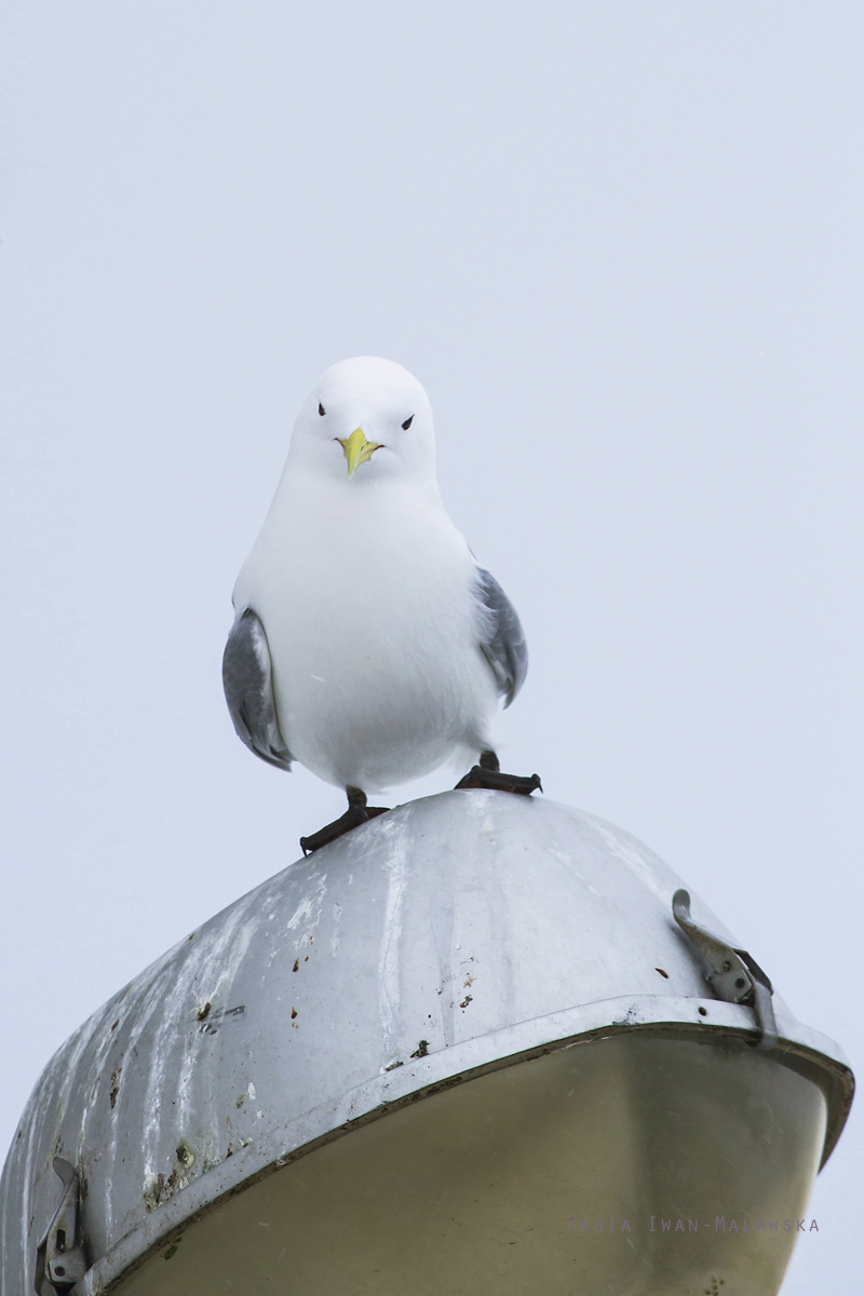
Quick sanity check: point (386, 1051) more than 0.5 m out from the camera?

yes

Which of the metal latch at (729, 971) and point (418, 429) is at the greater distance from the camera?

point (418, 429)

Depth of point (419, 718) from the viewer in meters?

1.21 m

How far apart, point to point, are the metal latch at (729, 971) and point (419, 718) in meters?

0.25 m

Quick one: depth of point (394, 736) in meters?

1.21 m

